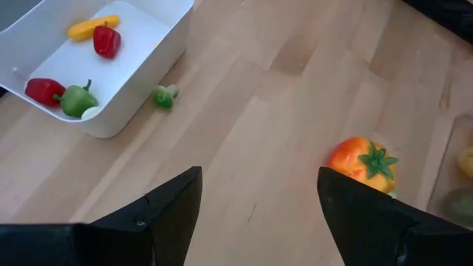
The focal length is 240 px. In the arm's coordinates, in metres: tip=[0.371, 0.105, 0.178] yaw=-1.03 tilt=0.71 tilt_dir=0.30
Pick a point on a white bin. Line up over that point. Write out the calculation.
White bin: pixel (40, 54)
Spot straight below the gripper: (216, 202)
Offset right in the picture ~ -0.215 m
Offset up in the picture ~ 0.164 m
Picture right, in the arm's axes = (cos(yaw), sin(yaw)) = (cos(-1.03), sin(-1.03)) = (0.515, -0.857)
Picture up, in the arm's axes = (-sin(yaw), cos(yaw)) = (0.857, 0.515)
Move = offset right * picture right + offset up * picture up = -0.215 * (0.515, -0.857) + 0.164 * (0.857, 0.515) = (0.030, 0.269) m
Target = tip + move = (0.371, 0.105) + (0.030, 0.269) = (0.401, 0.374) m
Distance to move = sqrt(0.030**2 + 0.269**2) = 0.271 m
Lined up before moving (within 0.02 m)? 0.271 >= 0.02, so no
